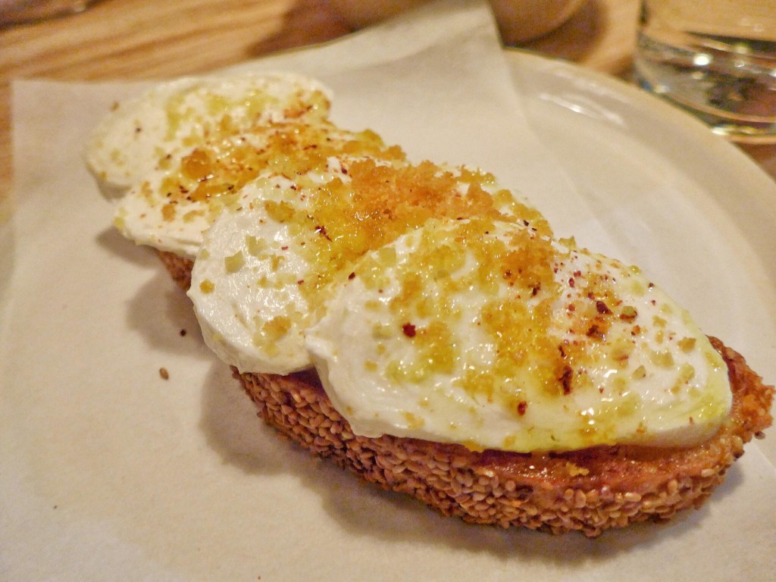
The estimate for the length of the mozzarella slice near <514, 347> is 6.2 centimetres.
